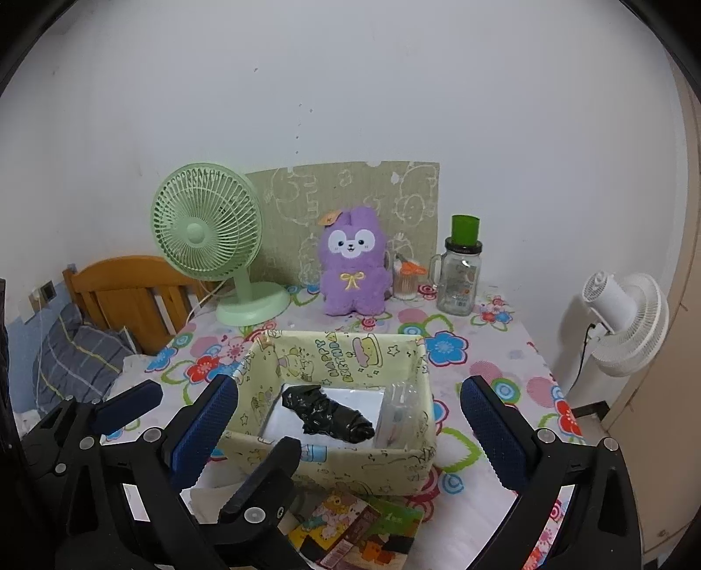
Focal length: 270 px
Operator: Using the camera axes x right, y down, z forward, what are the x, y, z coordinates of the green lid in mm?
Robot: (204, -128, 425)
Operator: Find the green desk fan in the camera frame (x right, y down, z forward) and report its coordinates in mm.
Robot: (-224, -141, 365)
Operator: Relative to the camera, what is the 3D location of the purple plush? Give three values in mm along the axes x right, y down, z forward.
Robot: (15, -38, 499)
